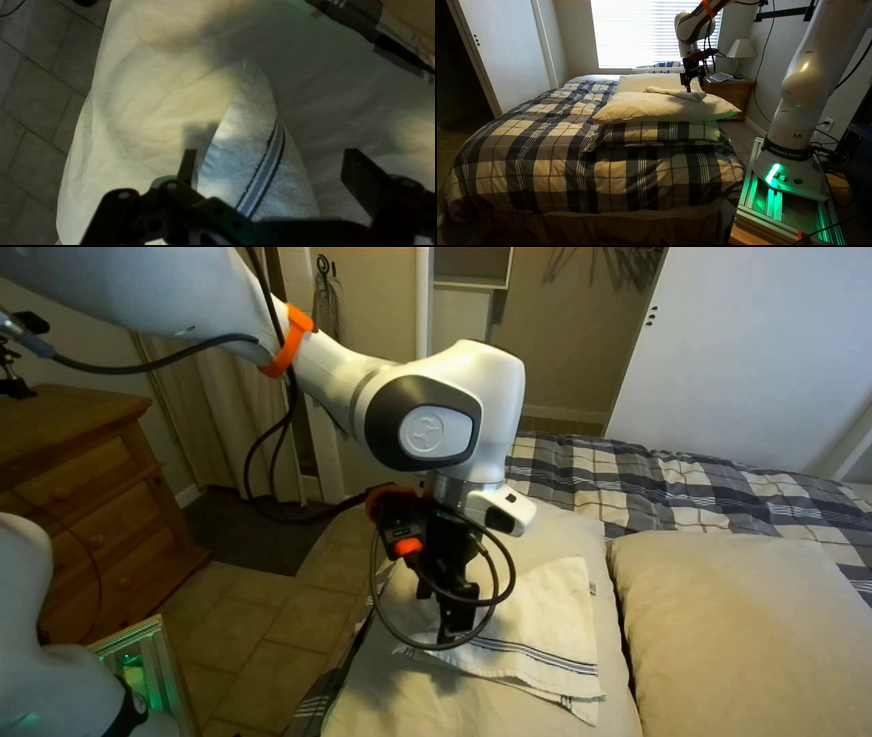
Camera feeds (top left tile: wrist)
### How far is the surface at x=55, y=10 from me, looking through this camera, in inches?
I'd estimate 50.2 in.

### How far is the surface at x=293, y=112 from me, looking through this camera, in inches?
I'd estimate 8.5 in.

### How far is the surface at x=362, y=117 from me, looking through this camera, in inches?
I'd estimate 8.2 in.

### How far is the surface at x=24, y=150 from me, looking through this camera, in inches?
I'd estimate 54.7 in.

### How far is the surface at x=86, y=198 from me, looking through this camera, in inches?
I'd estimate 10.9 in.

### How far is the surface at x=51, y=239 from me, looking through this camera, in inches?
I'd estimate 56.5 in.

